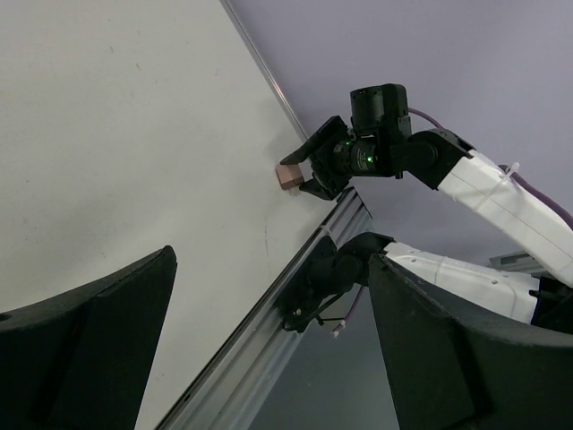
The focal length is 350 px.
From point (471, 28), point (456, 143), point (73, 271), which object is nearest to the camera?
point (73, 271)

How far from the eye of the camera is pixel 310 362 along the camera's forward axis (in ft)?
1.84

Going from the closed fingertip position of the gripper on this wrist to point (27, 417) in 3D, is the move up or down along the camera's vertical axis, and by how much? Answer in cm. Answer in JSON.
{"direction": "down", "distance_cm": 2.2}

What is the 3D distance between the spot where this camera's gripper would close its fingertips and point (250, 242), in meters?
0.40

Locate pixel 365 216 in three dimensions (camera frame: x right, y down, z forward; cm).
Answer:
(19.1, -0.2, 83.4)

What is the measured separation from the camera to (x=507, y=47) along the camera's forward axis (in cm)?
55.7

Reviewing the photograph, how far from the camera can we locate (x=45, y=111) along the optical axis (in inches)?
14.95

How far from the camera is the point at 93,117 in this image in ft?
1.37

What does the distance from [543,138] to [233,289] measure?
1.892 feet

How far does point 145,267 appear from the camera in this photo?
0.12 meters

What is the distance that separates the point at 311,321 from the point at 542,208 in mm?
364

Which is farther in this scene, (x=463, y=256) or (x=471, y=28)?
(x=463, y=256)

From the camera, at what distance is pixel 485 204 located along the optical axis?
0.40m

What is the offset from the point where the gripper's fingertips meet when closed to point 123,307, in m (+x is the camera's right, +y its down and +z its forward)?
(-0.042, 0.009, -0.047)

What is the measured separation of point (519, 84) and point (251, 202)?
0.48m

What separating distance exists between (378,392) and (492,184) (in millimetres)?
467

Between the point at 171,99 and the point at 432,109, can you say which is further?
the point at 432,109

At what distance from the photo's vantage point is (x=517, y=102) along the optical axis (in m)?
0.59

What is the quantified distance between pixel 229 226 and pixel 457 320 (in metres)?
0.46

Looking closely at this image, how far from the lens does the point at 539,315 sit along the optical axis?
386 mm

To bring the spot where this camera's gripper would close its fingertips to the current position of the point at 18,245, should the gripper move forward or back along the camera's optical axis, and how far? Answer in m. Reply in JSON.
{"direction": "forward", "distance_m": 0.180}

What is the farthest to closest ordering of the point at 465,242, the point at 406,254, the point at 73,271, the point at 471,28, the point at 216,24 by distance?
the point at 465,242
the point at 216,24
the point at 471,28
the point at 406,254
the point at 73,271

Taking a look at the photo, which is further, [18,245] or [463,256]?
[463,256]

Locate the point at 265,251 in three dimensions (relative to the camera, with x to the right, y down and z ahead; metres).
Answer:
(-0.032, 0.055, 0.564)

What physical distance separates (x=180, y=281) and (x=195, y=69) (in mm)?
345

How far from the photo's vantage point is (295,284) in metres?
0.57

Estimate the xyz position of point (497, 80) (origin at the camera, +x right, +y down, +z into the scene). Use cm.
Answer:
(35.8, -23.1, 58.4)
